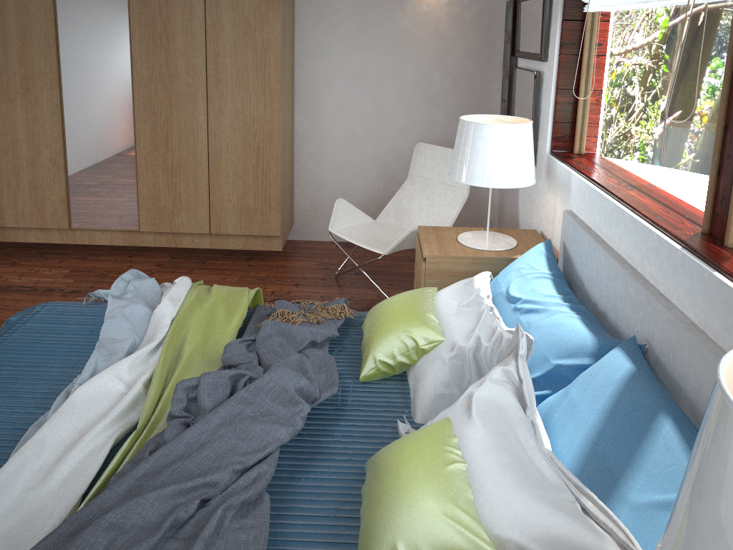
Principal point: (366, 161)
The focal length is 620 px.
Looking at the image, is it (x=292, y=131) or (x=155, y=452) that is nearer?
(x=155, y=452)

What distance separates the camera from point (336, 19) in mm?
4174

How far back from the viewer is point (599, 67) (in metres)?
2.82

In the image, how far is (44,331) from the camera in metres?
2.42

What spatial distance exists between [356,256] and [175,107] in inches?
59.8

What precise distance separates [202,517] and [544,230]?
2200 millimetres

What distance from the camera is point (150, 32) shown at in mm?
3627

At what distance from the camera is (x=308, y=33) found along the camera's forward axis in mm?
4196

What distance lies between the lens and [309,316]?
245 cm

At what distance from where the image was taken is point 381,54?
13.8 feet

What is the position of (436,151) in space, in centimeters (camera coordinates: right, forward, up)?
(43, 387, 6)

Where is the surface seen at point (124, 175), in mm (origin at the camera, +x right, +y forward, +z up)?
(-1477, 3817, -87)

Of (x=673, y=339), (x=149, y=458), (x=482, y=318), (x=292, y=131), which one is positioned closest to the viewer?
(x=149, y=458)

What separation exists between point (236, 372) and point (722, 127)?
155 cm

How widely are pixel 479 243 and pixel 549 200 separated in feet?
1.43

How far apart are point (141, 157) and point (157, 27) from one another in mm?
785

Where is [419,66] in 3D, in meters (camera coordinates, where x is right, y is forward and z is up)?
(0.36, 4.23, 0.64)

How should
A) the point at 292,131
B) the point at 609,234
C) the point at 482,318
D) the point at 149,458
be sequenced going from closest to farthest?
the point at 149,458
the point at 482,318
the point at 609,234
the point at 292,131

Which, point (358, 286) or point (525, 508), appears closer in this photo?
point (525, 508)

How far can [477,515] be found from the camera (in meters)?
1.29

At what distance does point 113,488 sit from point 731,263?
5.25ft

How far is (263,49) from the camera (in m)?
3.63
